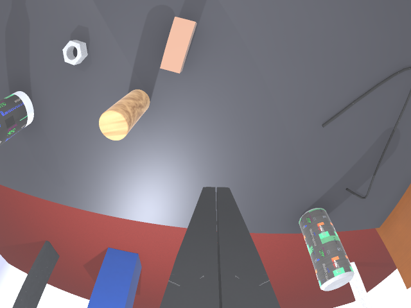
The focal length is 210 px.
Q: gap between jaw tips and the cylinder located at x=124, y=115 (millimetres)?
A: 98 millimetres.
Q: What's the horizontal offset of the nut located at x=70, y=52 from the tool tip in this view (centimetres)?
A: 16.5 centimetres to the left.
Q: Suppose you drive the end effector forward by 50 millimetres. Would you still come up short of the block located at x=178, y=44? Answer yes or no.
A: Yes.
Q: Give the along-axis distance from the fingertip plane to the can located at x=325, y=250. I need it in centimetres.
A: 3.4 centimetres.
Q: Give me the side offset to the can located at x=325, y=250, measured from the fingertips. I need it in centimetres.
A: 16.3 centimetres to the right.
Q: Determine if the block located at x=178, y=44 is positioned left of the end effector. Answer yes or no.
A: Yes.
